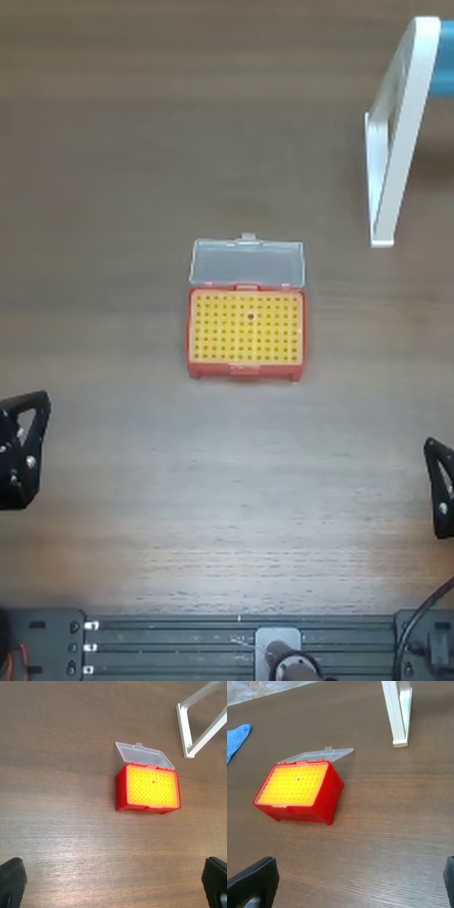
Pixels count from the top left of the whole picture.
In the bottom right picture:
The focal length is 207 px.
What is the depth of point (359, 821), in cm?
31.8
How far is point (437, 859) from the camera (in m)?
0.251
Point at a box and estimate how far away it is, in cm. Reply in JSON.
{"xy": [299, 793], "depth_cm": 31.2}
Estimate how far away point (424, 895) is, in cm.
23.4
